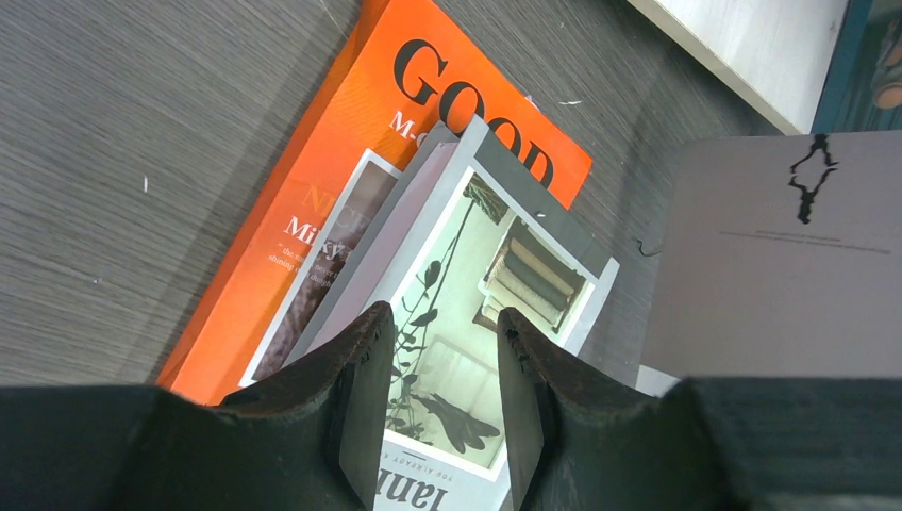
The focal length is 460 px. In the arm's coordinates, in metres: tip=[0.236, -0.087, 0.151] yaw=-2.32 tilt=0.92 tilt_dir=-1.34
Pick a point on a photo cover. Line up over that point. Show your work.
Photo cover: pixel (500, 277)
Spot straight below the gripper: (321, 267)
Gap right in the picture: about 0.087 m
Gap up in the picture: about -0.009 m
Picture right, in the arm's axes = (cos(yaw), sin(yaw)) = (cos(-2.32), sin(-2.32)) = (-0.681, -0.732)
Picture up, in the arm's axes = (-sin(yaw), cos(yaw)) = (0.732, -0.681)
Move = gap right * picture right + gap up * picture up = 0.087 * (-0.681, -0.732) + (-0.009) * (0.732, -0.681) = (-0.066, -0.058) m
Target = tip + move = (0.236, -0.087) + (-0.066, -0.058) = (0.170, -0.145) m
Distance to move = sqrt((-0.066)^2 + (-0.058)^2) = 0.088 m
Lined up already (within 0.02 m)? 0.088 >= 0.02, so no
